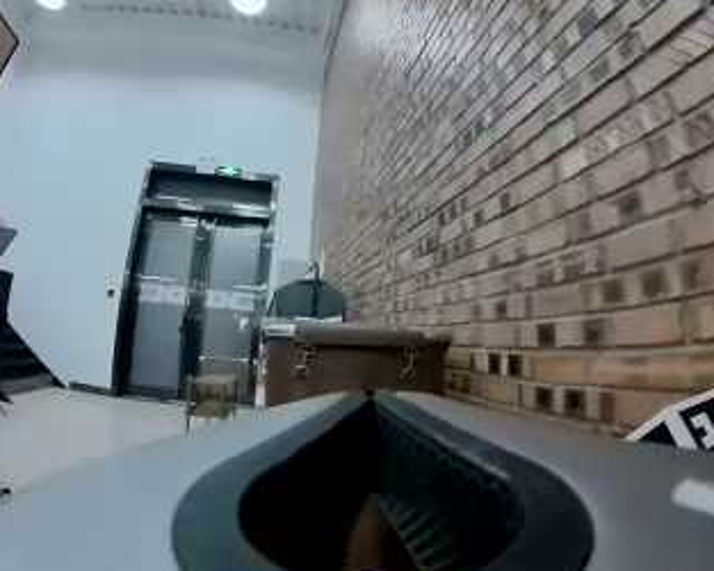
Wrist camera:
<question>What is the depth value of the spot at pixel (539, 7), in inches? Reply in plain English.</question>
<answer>The z-distance from the camera to the spot at pixel (539, 7) is 22.3 in.</answer>
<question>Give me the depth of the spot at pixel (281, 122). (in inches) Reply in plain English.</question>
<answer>The spot at pixel (281, 122) has a depth from the camera of 179.7 in.</answer>
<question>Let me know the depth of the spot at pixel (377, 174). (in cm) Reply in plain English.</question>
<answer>The depth of the spot at pixel (377, 174) is 173.5 cm.</answer>
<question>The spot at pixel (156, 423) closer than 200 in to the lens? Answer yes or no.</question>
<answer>Yes.</answer>
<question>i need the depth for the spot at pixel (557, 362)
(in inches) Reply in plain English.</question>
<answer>The spot at pixel (557, 362) sits 22.8 in from the camera.</answer>
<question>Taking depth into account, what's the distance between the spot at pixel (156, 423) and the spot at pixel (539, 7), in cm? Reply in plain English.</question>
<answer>The spot at pixel (539, 7) lies at a distance from the spot at pixel (156, 423) of about 388.9 cm.</answer>
